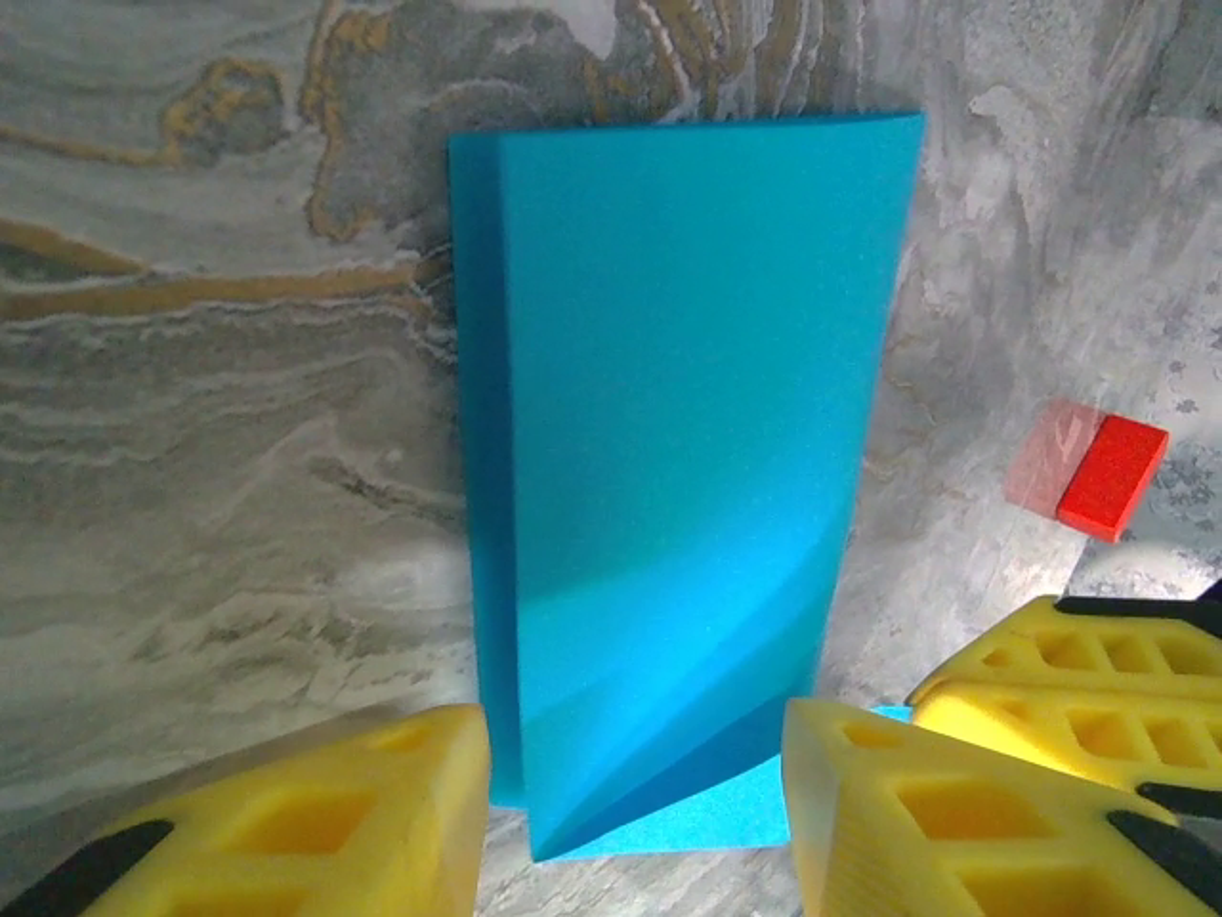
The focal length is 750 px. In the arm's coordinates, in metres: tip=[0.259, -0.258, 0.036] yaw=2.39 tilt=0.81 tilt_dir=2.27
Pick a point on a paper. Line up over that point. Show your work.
Paper: pixel (673, 291)
Spot straight below the gripper: (546, 674)
Offset right in the picture ~ 0.026 m
Offset up in the picture ~ 0.048 m
Picture right, in the arm's axes = (cos(yaw), sin(yaw)) = (cos(2.39), sin(2.39)) = (-0.731, 0.683)
Picture up, in the arm's axes = (-sin(yaw), cos(yaw)) = (-0.683, -0.731)
Move = offset right * picture right + offset up * picture up = 0.026 * (-0.731, 0.683) + 0.048 * (-0.683, -0.731) = (-0.052, -0.017) m
New position = tip + move = (0.259, -0.258) + (-0.052, -0.017) = (0.207, -0.275) m
Distance to move = sqrt((-0.052)**2 + (-0.017)**2) = 0.055 m
Lined up already (within 0.02 m)? 0.055 >= 0.02, so no
